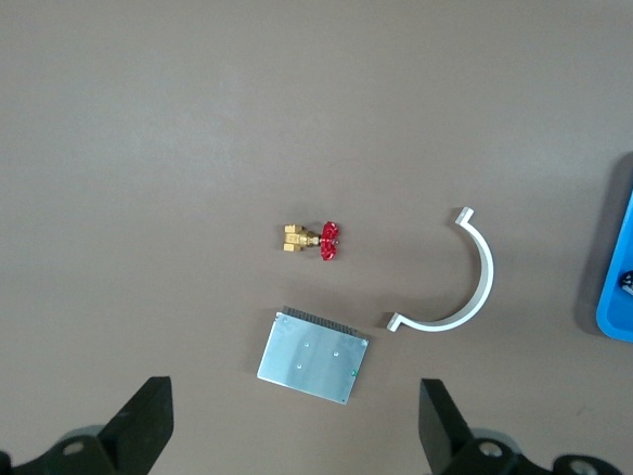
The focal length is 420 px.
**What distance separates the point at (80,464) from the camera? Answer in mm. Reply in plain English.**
98 mm, roughly.

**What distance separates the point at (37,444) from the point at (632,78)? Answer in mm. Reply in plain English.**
Roughly 996 mm.

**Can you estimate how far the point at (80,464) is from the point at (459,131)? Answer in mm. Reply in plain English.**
About 568 mm.

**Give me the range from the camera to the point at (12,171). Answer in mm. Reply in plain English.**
Approximately 585 mm.

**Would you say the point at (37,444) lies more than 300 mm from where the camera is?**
yes

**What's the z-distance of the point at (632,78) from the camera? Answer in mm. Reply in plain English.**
About 557 mm.

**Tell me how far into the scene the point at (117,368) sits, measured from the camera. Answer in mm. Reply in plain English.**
Close to 614 mm.

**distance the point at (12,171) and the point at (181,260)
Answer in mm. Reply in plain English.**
That's roughly 263 mm.

